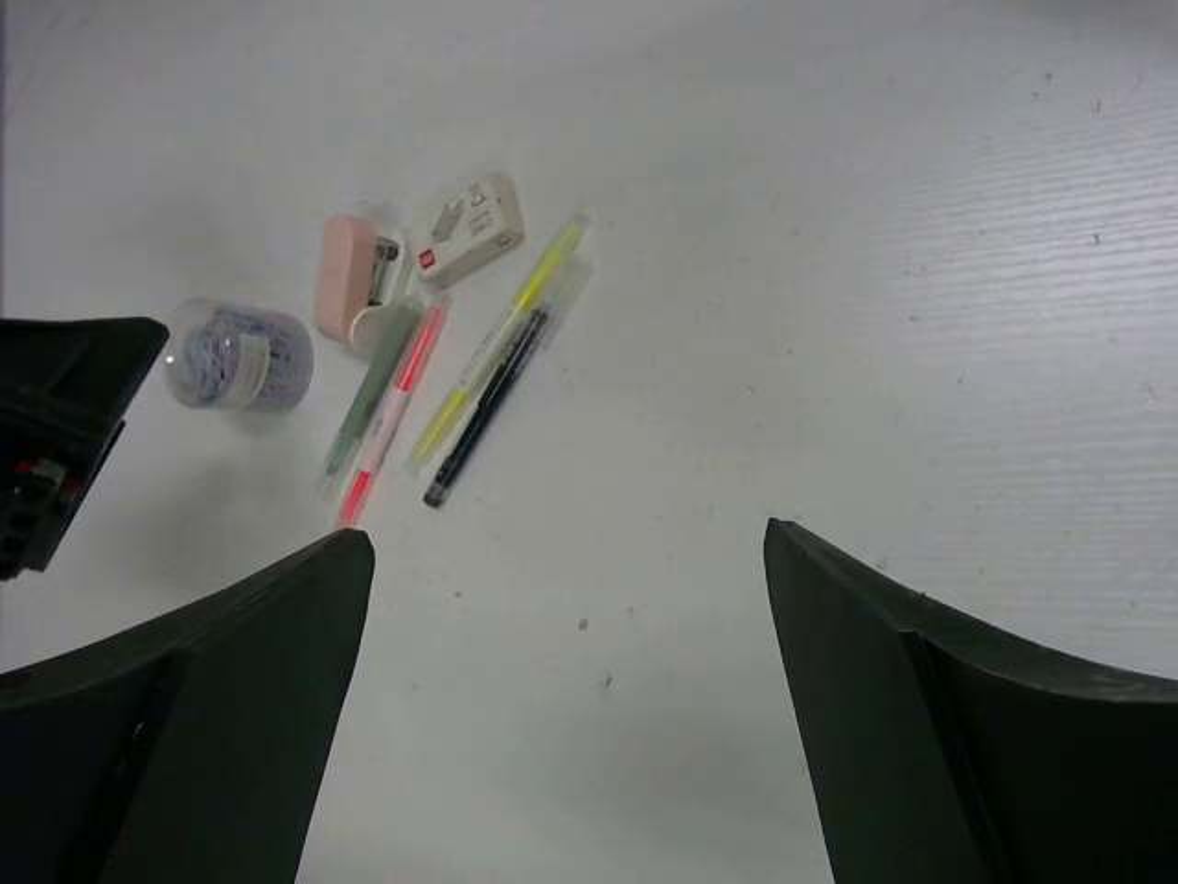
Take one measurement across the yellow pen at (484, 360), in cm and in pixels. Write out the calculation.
Actual size ≈ 15.1 cm
Opposite edges: (412, 470), (583, 214)
Apparent size = √((583 − 412)² + (470 − 214)²) = 308 px
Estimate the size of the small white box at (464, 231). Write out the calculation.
Actual size ≈ 5.9 cm
Opposite edges: (414, 262), (518, 200)
Apparent size = √((518 − 414)² + (262 − 200)²) = 121 px
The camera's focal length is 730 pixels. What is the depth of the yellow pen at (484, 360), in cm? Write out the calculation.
Distance = focal length × actual size / apparent size = 730 × 15.1 / 308 = 35.8 cm
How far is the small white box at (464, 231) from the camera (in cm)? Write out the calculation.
Distance = focal length × actual size / apparent size = 730 × 5.9 / 121 = 35.6 cm
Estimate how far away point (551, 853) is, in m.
0.329
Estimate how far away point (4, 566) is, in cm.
27.9
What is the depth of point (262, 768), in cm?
10.0
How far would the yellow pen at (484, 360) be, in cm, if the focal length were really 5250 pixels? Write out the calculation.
Distance = focal length × actual size / apparent size = 5250 × 15.1 / 308 = 257.4 cm
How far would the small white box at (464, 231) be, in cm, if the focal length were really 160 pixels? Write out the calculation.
Distance = focal length × actual size / apparent size = 160 × 5.9 / 121 = 7.8 cm
